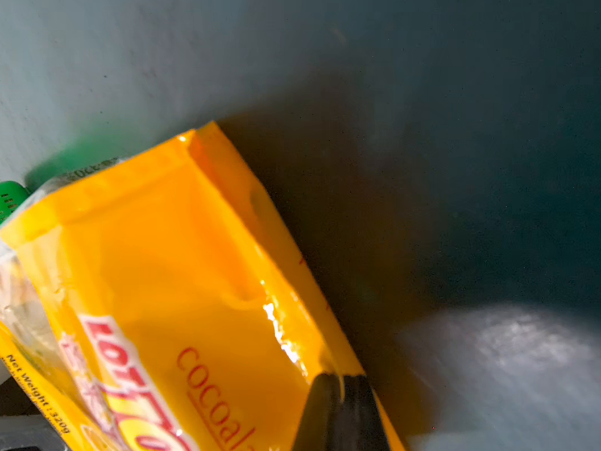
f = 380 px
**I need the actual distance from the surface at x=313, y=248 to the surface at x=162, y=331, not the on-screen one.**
Looks like 44mm.

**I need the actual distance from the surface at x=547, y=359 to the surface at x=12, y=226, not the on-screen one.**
Looks like 134mm.

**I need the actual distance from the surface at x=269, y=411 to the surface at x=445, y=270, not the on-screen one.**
Looks like 56mm.

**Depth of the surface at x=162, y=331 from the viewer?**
The surface at x=162, y=331 sits about 101mm away.

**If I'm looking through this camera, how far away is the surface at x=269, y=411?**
The camera is 104mm from the surface at x=269, y=411.

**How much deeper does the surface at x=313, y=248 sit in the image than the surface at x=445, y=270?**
That's about 29mm.

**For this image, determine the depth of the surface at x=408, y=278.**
Close to 92mm.

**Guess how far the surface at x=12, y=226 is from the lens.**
108mm from the camera.

